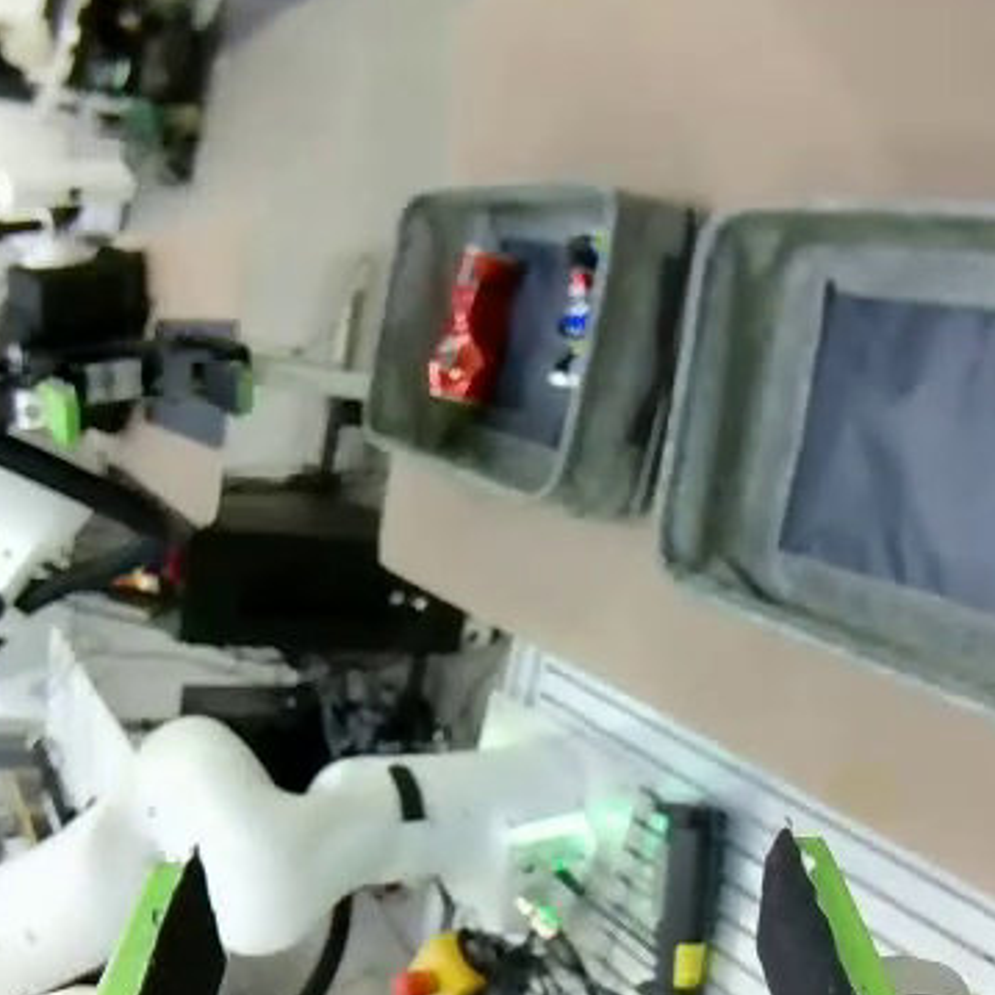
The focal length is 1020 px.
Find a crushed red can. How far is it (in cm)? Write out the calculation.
Pixel: (472, 347)
Edges: (454, 400), (498, 254)
Apparent size = √((498 − 454)² + (400 − 254)²) = 152 px
Actual size ≈ 12.7 cm
Distance = focal length × actual size ÷ apparent size = 1020 × 12.7 ÷ 152 = 85.2 cm
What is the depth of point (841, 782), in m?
0.545
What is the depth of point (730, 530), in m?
0.593
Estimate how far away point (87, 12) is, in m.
4.447
